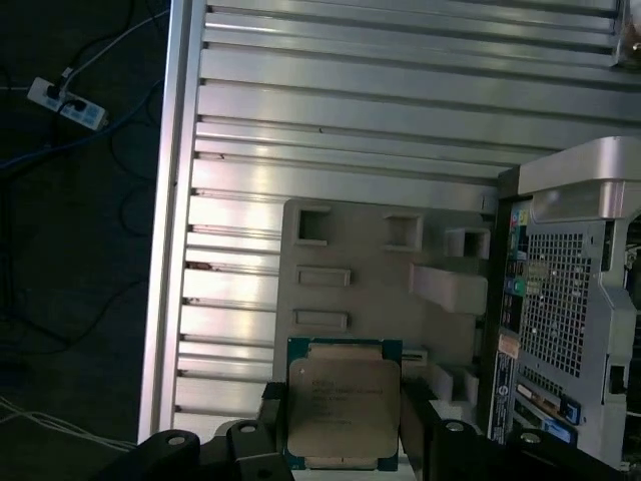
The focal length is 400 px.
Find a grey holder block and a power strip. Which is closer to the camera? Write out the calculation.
Grey holder block: pixel (459, 293), depth ≈ 29.1 cm
Power strip: pixel (92, 117), depth ≈ 121.3 cm
Comparison: 29.1 < 121.3
Closer to the camera: grey holder block
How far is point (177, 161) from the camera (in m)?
0.43
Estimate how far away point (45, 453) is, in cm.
126.1
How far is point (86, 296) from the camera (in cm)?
123.2
